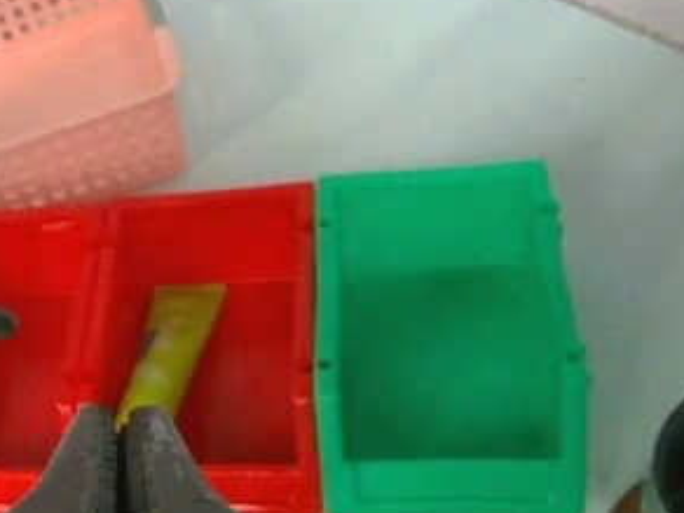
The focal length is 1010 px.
<question>Which would the camera see as farther away: the spot at x=542, y=130 or the spot at x=392, y=354?</question>
<answer>the spot at x=542, y=130</answer>
<question>What is the depth value of the spot at x=12, y=148?</question>
<answer>approx. 24.6 inches</answer>
<question>Of the spot at x=488, y=193 and the spot at x=338, y=472, which lies nearer to the camera?</question>
<answer>the spot at x=338, y=472</answer>
